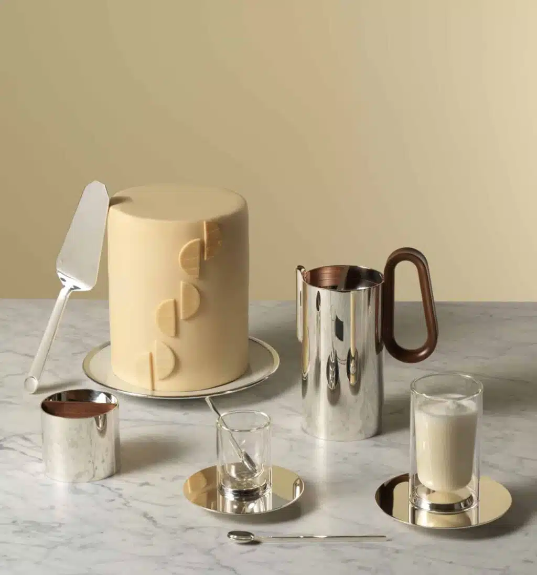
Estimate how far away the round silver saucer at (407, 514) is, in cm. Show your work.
Edge pixels: (374, 498), (511, 504)
True size ≈ 13.8 cm
Apparent size = sqrt((511 - 374)^2 + (504 - 498)^2) = 137 px
Focal length ≈ 1960 px
Distance from the camera = focal length * true size / apparent size = 1960 * 13.8 / 137 = 197.4 cm
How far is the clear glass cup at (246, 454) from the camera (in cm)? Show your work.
Edge pixels: (243, 410), (244, 500)
True size ≈ 9.2 cm
Apparent size = sqrt((244 - 243)^2 + (500 - 410)^2) = 90 px
Distance from the camera = focal length * true size / apparent size = 1960 * 9.2 / 90 = 200.4 cm
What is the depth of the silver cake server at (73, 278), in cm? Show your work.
Edge pixels: (90, 182), (34, 393)
True size ≈ 25.1 cm
Apparent size = sqrt((90 - 34)^2 + (393 - 182)^2) = 218 px
Distance from the camera = focal length * true size / apparent size = 1960 * 25.1 / 218 = 225.7 cm
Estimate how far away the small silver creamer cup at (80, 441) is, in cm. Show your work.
Edge pixels: (80, 389), (80, 482)
True size ≈ 9.7 cm
Apparent size = 482 - 389 = 93 px
Distance from the camera = focal length * true size / apparent size = 1960 * 9.7 / 93 = 204.4 cm
